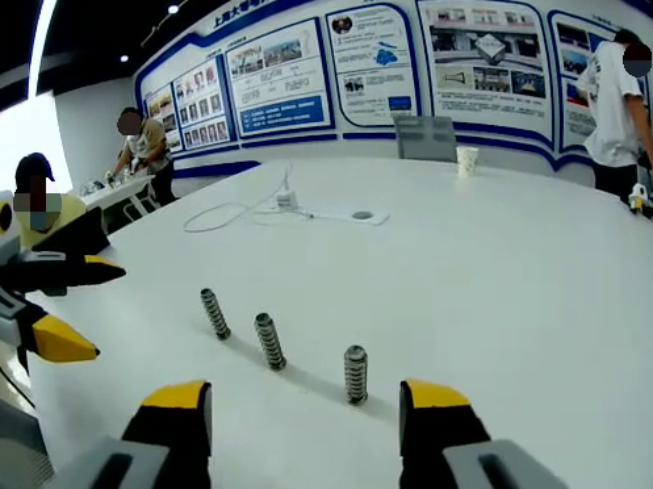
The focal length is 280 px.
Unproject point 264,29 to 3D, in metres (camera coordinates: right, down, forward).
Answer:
(-0.550, -2.099, 2.036)

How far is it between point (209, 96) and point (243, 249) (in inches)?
124.32

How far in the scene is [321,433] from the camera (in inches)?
6.52

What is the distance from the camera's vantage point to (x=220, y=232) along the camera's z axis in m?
0.534

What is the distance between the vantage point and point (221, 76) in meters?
2.543

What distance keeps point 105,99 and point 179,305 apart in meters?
4.993

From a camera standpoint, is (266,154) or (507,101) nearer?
(507,101)

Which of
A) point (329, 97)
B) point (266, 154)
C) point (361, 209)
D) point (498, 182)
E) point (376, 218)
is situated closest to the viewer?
point (376, 218)

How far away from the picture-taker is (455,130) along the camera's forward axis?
1.800 metres

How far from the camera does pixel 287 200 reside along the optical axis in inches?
22.34

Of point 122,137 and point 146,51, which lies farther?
point 122,137

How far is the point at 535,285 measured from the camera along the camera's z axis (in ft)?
0.899

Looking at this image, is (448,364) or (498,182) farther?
(498,182)

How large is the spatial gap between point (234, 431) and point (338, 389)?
90 millimetres

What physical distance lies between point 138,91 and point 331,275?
5113 millimetres

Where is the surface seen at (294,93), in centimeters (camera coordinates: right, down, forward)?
(-27.0, -139.7, 227.9)

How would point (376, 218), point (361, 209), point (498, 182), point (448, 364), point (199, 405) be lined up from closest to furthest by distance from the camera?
point (199, 405) → point (448, 364) → point (376, 218) → point (361, 209) → point (498, 182)

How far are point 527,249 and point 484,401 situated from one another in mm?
288

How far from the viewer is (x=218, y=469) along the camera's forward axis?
13.5 centimetres

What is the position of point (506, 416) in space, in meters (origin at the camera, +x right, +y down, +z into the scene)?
(0.141, 0.128, 0.147)

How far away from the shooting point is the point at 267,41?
2099 mm

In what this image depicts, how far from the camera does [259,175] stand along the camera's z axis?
3.272ft

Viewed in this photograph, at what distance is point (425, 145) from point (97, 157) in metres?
4.604
